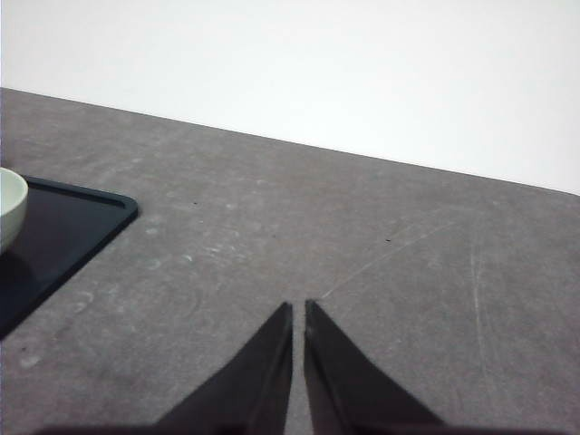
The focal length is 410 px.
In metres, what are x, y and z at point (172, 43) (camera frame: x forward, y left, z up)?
(0.677, 0.206, 0.285)

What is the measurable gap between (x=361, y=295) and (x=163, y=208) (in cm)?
23.6

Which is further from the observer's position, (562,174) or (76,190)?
(562,174)

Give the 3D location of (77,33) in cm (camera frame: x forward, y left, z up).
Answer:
(68.6, 36.7, 30.6)

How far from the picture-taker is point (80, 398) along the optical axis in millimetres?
242

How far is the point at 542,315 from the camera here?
0.39 m

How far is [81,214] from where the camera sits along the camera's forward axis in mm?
410

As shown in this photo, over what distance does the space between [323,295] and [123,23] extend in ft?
1.91

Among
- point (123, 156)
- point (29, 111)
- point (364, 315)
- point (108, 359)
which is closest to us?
point (108, 359)

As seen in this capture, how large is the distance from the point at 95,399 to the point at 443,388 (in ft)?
0.75

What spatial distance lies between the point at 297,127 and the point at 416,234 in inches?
12.53

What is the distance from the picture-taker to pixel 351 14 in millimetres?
629

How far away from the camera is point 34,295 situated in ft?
0.98

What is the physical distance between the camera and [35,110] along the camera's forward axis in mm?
672

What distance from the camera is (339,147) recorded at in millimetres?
726

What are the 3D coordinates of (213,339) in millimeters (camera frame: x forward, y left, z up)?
(299, 62, -90)

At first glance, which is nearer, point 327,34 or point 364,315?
point 364,315

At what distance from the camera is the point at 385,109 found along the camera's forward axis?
687mm

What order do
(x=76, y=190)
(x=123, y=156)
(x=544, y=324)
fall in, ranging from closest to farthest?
(x=544, y=324)
(x=76, y=190)
(x=123, y=156)

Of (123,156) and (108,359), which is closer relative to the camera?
(108,359)

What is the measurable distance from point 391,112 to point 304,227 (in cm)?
32.6

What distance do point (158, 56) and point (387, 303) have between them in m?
0.57

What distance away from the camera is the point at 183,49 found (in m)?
0.68
